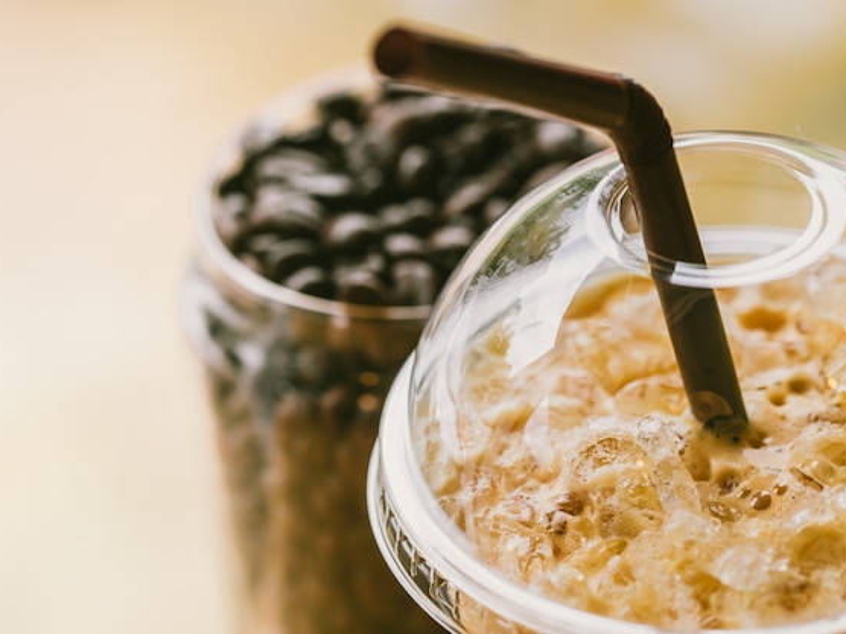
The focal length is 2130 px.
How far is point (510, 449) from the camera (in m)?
0.36
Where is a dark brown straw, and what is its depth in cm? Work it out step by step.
Location: (642, 180)
Endpoints: (405, 28), (746, 423)
Span in the image = sqrt((746 - 405)^2 + (423 - 28)^2) = 522 px
Actual span ≈ 8.5 cm
Depth = focal length * actual span / span in the image = 2130 * 8.5 / 522 = 34.7 cm
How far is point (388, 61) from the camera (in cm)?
31.5
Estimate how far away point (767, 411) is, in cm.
36.0
